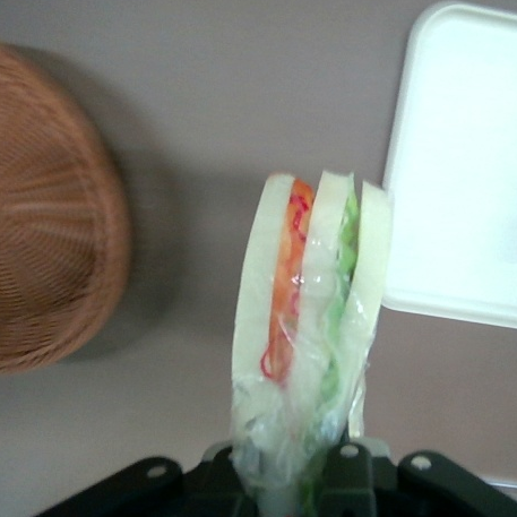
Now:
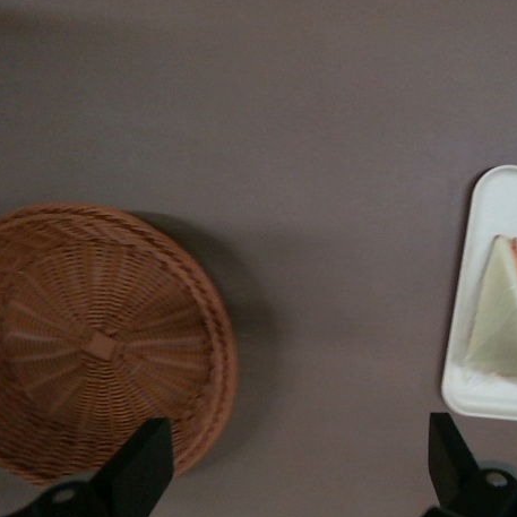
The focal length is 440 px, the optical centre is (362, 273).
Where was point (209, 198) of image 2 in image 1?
[90, 28]
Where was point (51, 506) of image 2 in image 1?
on the gripper
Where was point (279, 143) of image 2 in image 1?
out of view
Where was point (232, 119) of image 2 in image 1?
out of view
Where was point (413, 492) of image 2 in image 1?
hidden
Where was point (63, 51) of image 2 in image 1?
out of view
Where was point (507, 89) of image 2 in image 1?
out of view
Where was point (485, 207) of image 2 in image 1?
[429, 60]
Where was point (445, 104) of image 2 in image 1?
out of view
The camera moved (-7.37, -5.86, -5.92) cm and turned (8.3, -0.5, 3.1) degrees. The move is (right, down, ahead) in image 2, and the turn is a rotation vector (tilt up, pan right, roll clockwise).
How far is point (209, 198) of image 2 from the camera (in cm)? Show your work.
In image 1: (90, 28)
Lens distortion: small
Without the rotation = (90, 28) rotated by (-8.3, 0.5, -3.1) degrees = (102, 120)
Disparity in x = 102 - 209 = -107 px
Pixels from centre = 102 - 362 = -260 px
Depth = (focal length * move right - pixels from centre * move ahead) / disparity = (440 * (-7.37) - (-260) * (-5.92)) / (-107) = (-3242.8 - 1539.2) / (-107) = -4782 / (-107) = 44.7 cm
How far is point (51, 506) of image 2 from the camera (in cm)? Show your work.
In image 1: it moves with the camera, so can't triangulate
Depth: about 9.6 cm
